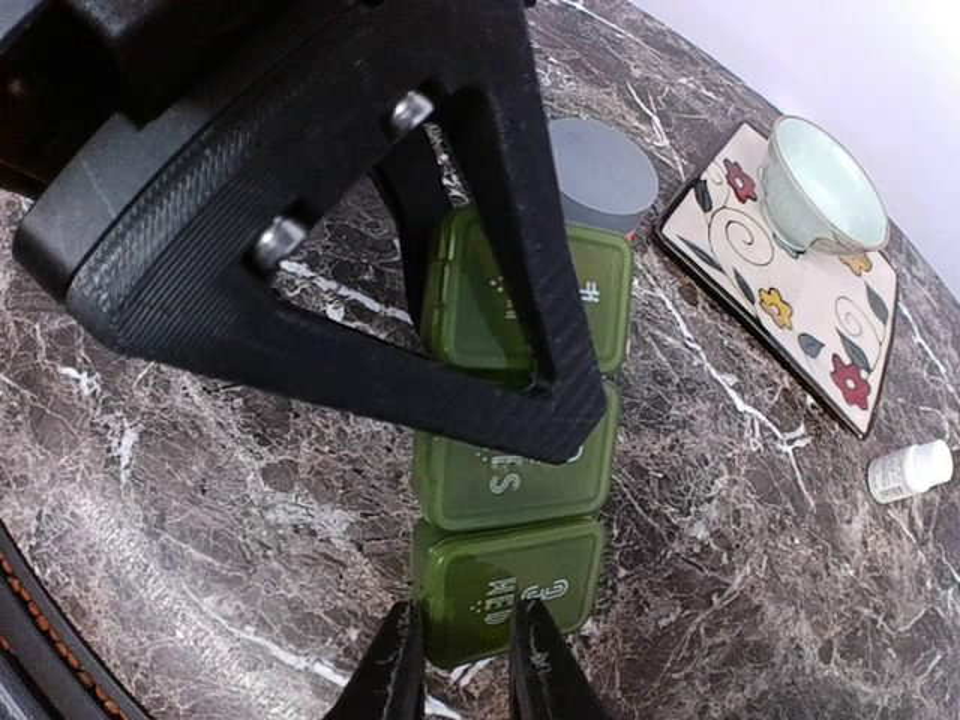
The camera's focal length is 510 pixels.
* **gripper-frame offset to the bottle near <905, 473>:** 28.8 cm right, then 8.6 cm down, then 13.0 cm forward.
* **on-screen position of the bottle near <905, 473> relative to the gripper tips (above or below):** Above.
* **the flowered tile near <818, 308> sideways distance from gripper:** 25.8 cm right.
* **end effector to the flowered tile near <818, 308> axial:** 24.1 cm.
